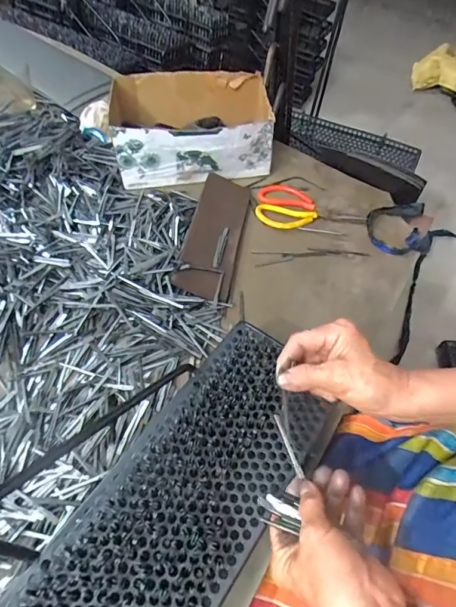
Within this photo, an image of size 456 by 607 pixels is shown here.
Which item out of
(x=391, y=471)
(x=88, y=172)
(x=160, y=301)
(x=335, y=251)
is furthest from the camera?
(x=88, y=172)

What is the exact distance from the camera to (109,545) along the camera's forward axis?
1.106 feet

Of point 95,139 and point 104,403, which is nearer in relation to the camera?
point 104,403

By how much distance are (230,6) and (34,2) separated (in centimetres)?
108.3

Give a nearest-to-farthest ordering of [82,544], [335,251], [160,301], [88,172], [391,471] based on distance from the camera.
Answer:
[82,544] < [391,471] < [160,301] < [335,251] < [88,172]

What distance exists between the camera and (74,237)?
62.7 cm

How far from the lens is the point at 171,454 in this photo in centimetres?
38.5

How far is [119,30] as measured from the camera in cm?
118.1

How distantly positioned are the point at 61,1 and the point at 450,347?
1.560 metres

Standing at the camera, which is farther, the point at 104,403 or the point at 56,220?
the point at 56,220

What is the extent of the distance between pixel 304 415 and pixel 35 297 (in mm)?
398

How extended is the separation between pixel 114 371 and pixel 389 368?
1.071 ft

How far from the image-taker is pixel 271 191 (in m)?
0.717

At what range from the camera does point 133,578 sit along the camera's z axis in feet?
1.070

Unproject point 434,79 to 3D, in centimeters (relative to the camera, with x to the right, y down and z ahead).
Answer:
(100.6, -109.3, 191.7)

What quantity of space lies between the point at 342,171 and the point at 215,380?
0.544 m

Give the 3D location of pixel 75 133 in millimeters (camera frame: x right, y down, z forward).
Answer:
(-301, -336, 776)

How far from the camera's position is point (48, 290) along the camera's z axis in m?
0.565

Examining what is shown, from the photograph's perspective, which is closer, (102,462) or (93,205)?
(102,462)

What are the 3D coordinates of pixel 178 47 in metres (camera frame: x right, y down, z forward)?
(-0.158, -0.809, 1.243)

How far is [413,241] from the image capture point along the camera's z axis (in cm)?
63.5

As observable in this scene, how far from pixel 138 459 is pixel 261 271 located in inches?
13.53

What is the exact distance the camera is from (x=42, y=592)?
0.316 metres
